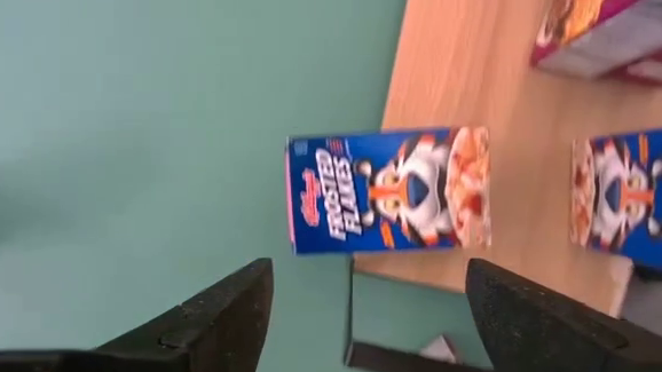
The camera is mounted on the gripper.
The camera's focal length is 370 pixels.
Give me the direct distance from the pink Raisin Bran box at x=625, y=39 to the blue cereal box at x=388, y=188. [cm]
about 14.3 cm
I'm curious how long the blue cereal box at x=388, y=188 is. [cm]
about 11.9 cm
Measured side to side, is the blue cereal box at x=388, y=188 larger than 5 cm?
yep
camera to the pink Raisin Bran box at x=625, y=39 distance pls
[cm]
about 18.9 cm
